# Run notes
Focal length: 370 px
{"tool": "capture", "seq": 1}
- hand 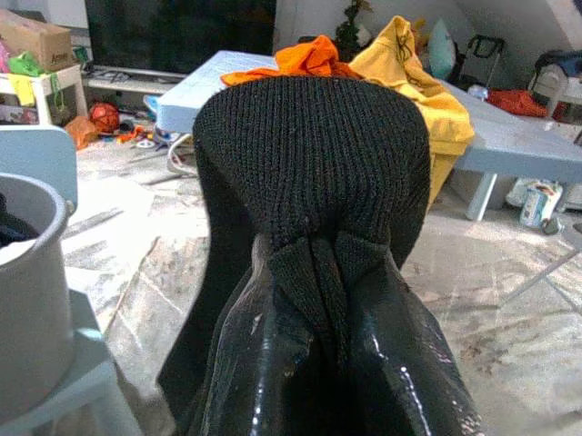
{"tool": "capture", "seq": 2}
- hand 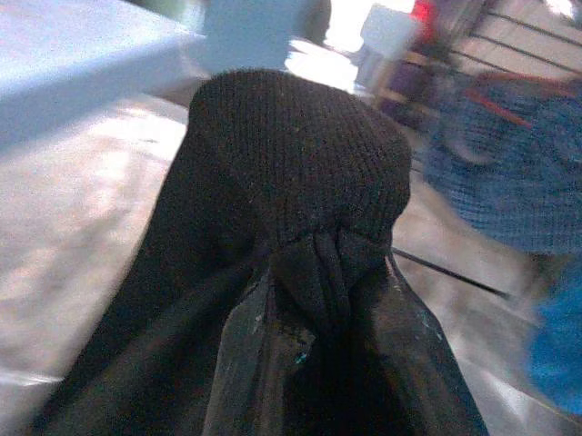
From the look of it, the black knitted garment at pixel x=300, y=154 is 0.067 m from the camera.
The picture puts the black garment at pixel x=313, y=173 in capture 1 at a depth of 0.072 m.
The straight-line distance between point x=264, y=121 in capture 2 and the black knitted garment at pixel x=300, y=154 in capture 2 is 0.011 m.
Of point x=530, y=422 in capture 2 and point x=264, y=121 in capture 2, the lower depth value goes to point x=264, y=121 in capture 2.
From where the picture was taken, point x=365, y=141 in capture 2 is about 0.070 m away.
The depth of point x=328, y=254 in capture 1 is 0.068 m.
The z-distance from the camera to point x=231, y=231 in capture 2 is 0.098 m.
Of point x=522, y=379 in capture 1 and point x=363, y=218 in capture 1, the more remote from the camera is point x=522, y=379 in capture 1.
